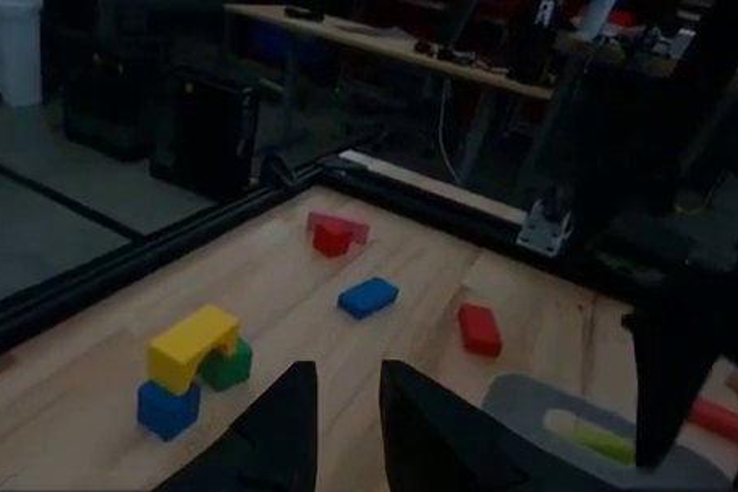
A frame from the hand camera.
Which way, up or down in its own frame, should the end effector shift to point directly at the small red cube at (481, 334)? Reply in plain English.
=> In gripper coordinates, the vertical direction toward the small red cube at (481, 334) is down.
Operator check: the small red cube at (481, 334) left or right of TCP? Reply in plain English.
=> To line up with the small red cube at (481, 334), the gripper must shift right.
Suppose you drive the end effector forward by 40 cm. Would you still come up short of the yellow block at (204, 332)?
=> no
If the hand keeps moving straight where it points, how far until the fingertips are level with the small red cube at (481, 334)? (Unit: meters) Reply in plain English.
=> The approach-axis offset between the TCP and the small red cube at (481, 334) is 0.346 m.
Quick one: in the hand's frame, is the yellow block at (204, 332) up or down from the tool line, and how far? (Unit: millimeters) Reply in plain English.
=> The TCP, moving up or down in the tool frame to center on the yellow block at (204, 332), needs to go 86 mm down.
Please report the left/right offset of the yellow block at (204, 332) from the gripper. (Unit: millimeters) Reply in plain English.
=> For the fingers to line up with the yellow block at (204, 332), the hand should shift 77 mm to the left.
